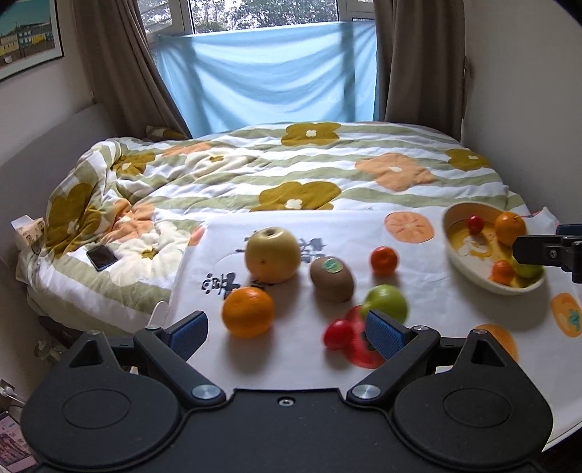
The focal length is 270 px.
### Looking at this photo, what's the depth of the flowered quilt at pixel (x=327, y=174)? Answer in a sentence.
The estimated depth of the flowered quilt at pixel (x=327, y=174) from the camera is 89.1 cm.

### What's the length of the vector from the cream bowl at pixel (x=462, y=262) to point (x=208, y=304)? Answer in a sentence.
The segment joining the cream bowl at pixel (x=462, y=262) and point (x=208, y=304) has a length of 33.4 cm.

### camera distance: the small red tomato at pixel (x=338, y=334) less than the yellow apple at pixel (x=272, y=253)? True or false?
true

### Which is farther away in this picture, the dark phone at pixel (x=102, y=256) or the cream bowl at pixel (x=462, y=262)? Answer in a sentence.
Of the dark phone at pixel (x=102, y=256) and the cream bowl at pixel (x=462, y=262), the one sitting further away is the dark phone.

